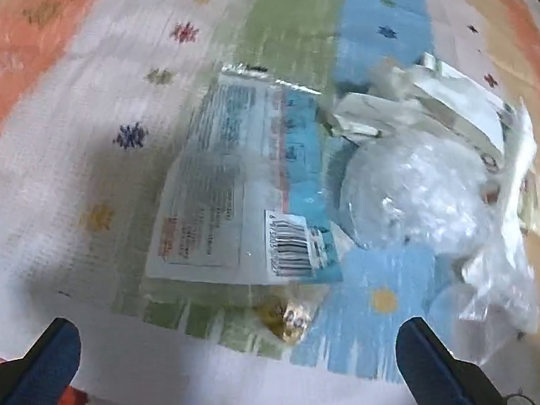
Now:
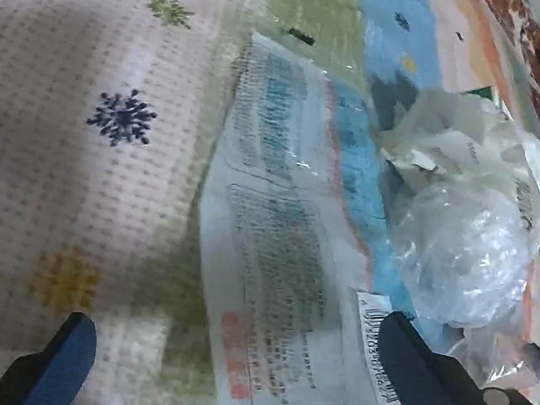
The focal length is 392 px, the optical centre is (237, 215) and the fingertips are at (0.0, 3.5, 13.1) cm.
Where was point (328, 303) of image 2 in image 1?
[235, 213]
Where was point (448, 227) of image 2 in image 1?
[369, 166]
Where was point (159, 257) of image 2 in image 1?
[141, 198]
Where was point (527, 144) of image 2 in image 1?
[426, 86]
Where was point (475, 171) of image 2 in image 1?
[403, 124]
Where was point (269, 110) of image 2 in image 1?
[226, 119]
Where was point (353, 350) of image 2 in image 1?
[255, 243]
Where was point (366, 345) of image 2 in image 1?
[268, 241]
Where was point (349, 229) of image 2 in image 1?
[277, 177]
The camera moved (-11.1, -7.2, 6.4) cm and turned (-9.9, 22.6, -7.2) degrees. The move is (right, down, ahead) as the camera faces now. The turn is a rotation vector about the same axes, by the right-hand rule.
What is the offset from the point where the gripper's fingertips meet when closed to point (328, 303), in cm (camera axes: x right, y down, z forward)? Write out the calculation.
Same point in image 1: (235, 213)
Lens distortion: small
Corrected for the turn = (235, 213) rotated by (9.9, -22.6, 7.2) degrees = (75, 130)
Parallax in x = 75 - 328 = -253 px
Pixels from centre = 75 - 237 = -162 px
Depth = (focal length * move right - pixels from centre * move ahead) / parallax = (392 * (-11.1) - (-162) * 6.4) / (-253) = (-4351.2 - (-1036.8)) / (-253) = -3314.4 / (-253) = 13.1 cm
Right of the camera ≈ 3.2 cm
Down from the camera ≈ 3.1 cm
Offset = (right, down, depth) - fingertips = (3.2, 3.1, 13.1) - (0.0, 3.5, 13.1) = (3.2, -0.4, 0.0) cm
If I closed now, would that point be between the fingertips? maybe
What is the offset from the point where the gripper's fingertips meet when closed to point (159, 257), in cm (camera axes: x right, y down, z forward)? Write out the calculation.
Same point in image 1: (141, 198)
Lens distortion: small
Corrected for the turn = (141, 198) rotated by (9.9, -22.6, 7.2) degrees = (-49, 91)
Parallax in x = -49 - 159 = -208 px
Pixels from centre = -49 - 237 = -286 px
Depth = (focal length * move right - pixels from centre * move ahead) / parallax = (392 * (-11.1) - (-286) * 6.4) / (-208) = (-4351.2 - (-1830.4)) / (-208) = -2520.8 / (-208) = 12.1 cm
Right of the camera = (x - centre x) * depth / focal length = (159 - 237) * 12.1 / 392 = -2.4 cm
Down from the camera = (y - centre y) * depth / focal length = (257 - 215) * 12.1 / 392 = 1.3 cm
Offset = (right, down, depth) - fingertips = (-2.4, 1.3, 12.1) - (0.0, 3.5, 13.1) = (-2.4, -2.2, -1.0) cm
If I closed now, would that point be between the fingertips? no
